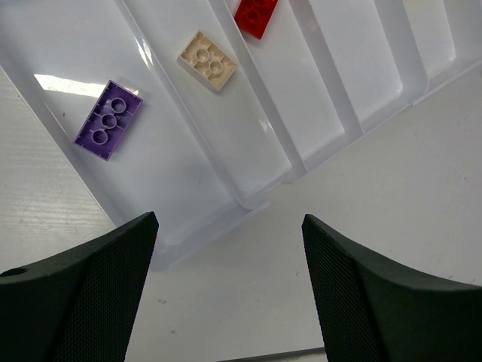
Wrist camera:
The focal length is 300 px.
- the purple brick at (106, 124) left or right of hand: left
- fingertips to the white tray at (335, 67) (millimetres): 242
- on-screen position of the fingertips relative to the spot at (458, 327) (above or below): above
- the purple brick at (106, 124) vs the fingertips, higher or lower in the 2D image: higher
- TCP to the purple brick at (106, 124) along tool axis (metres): 0.123
